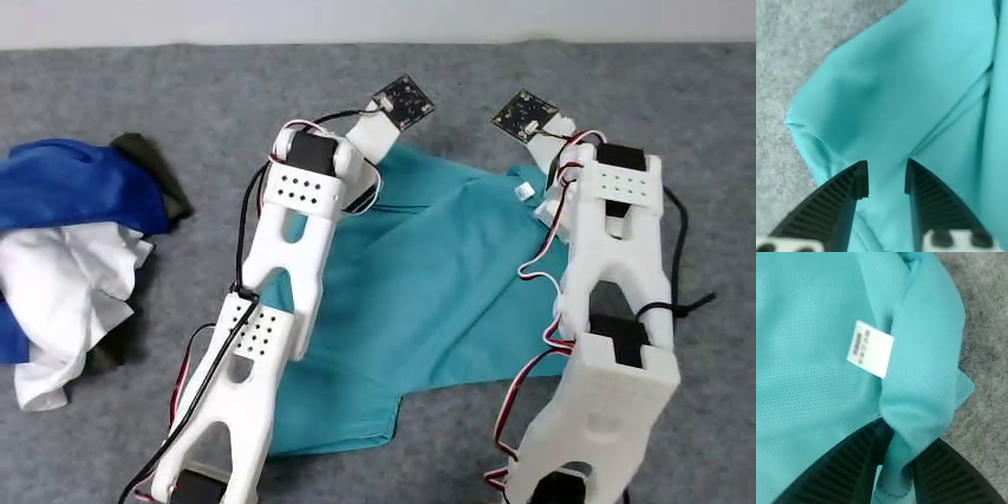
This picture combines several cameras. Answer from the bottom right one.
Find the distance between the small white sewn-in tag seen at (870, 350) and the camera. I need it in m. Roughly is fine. Maybe 0.13 metres.
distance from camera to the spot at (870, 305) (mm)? 129 millimetres, roughly.
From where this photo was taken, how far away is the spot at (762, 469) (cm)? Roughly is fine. About 14 centimetres from the camera.
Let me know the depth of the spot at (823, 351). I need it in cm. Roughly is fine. About 14 centimetres from the camera.
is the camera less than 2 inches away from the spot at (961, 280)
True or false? False.
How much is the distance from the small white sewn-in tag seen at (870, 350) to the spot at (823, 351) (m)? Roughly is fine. Roughly 0.02 metres in a straight line.
